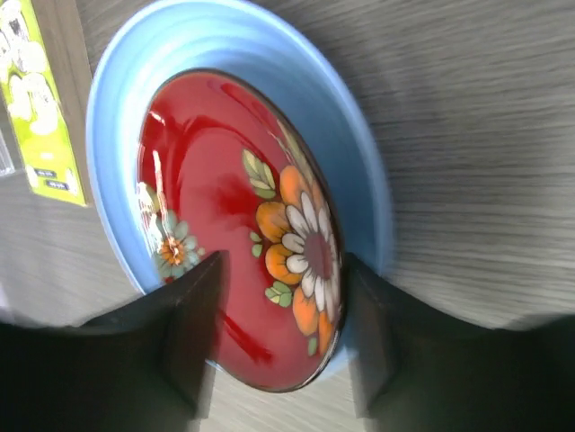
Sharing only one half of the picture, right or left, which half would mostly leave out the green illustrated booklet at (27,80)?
Right.
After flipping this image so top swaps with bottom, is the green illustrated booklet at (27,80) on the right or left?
Left.
